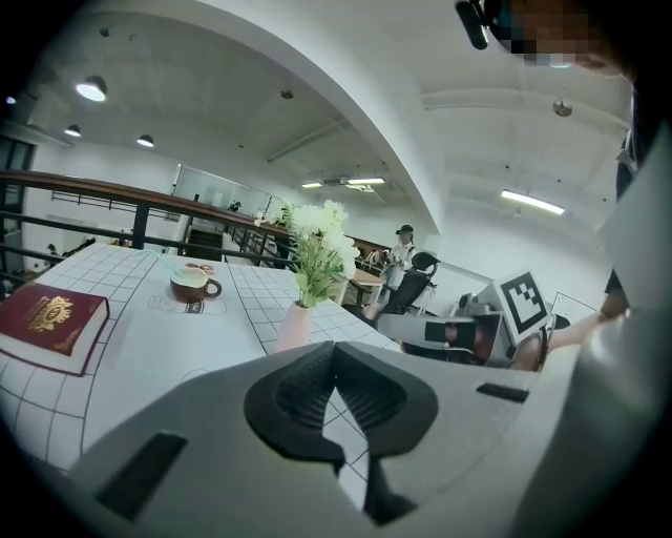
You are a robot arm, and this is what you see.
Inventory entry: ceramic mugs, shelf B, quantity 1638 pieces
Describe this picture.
A fisheye view past a gripper's black jaws shows a table with a book, a brown cup and a vase of white flowers, in a bright room with people and a railing in the background.
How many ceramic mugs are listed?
The entry lists 1638 pieces.
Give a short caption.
Gripper above a table with flowers
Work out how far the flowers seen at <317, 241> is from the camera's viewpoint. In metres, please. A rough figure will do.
around 0.3 metres
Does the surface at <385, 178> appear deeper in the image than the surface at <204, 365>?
yes
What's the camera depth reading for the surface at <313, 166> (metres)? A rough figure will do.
around 4.7 metres
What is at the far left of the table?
It is a thick dark red book with a gold emblem on its cover.
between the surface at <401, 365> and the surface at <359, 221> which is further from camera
the surface at <359, 221>
